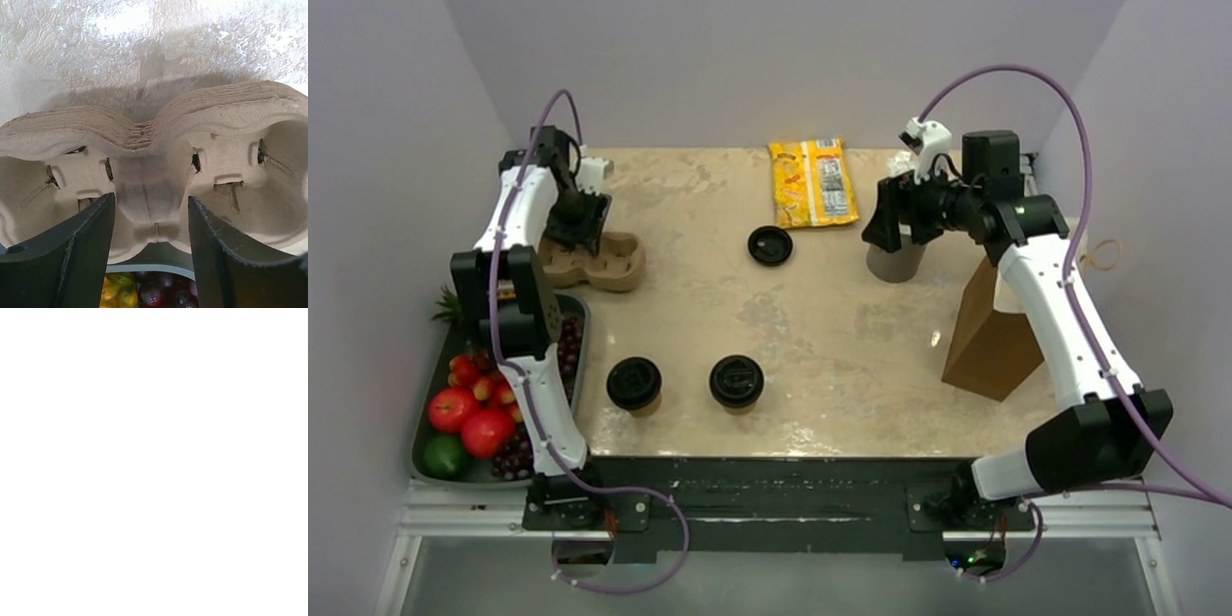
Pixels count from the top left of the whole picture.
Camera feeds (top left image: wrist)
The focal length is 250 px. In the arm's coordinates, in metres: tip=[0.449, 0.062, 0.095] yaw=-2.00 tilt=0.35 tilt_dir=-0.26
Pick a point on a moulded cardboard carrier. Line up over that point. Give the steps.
Moulded cardboard carrier: at (148, 147)
Going straight down, the gripper lands at: (150, 197)
Error right in the picture ≈ -0.001 m
Error up in the picture ≈ 0.035 m
Picture right, in the arm's axes = (cos(yaw), sin(yaw)) = (cos(-2.00), sin(-2.00)) = (-0.416, -0.909)
Picture up, in the arm's axes = (-sin(yaw), cos(yaw)) = (0.909, -0.416)
Move = error right × picture right + error up × picture up = -0.001 × (-0.416, -0.909) + 0.035 × (0.909, -0.416) = (0.032, -0.014) m
Target = tip + move = (0.449, 0.062) + (0.032, -0.014) = (0.481, 0.048) m
Length of the move = √(0.032² + (-0.014)²) = 0.035 m
Lined up before moving (within 0.02 m)? 0.035 ≥ 0.02, so no
